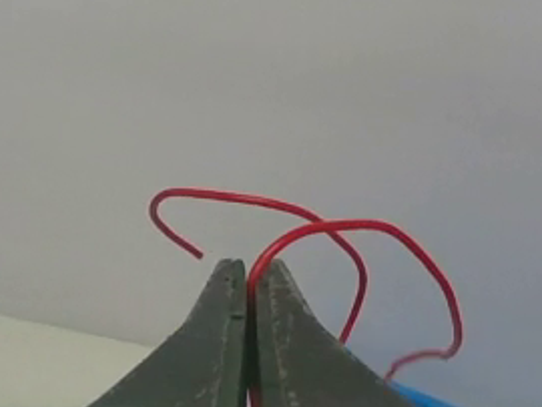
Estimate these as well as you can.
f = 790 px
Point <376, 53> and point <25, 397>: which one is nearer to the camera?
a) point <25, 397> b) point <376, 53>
b) point <376, 53>

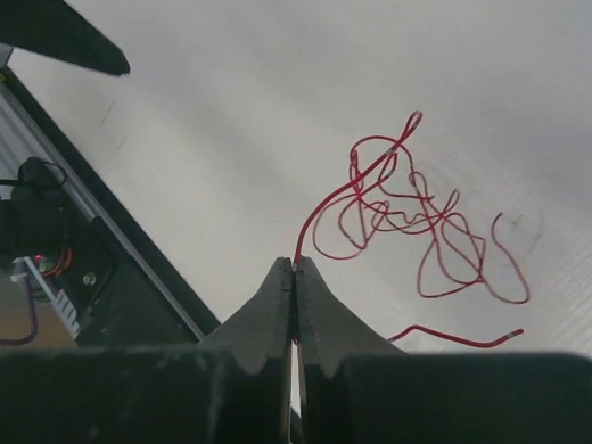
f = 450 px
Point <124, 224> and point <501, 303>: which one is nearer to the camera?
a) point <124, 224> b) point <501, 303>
b) point <501, 303>

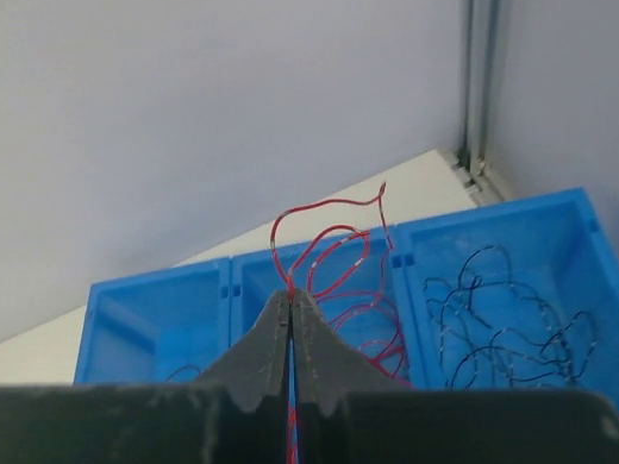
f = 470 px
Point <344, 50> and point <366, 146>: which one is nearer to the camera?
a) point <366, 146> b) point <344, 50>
b) point <344, 50>

